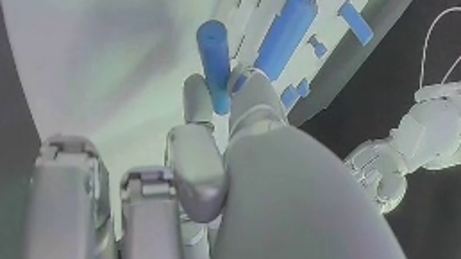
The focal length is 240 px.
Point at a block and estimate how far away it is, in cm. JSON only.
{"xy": [281, 34], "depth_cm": 16.0}
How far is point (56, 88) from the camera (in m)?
0.09
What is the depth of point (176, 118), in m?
0.19
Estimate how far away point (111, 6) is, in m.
0.09
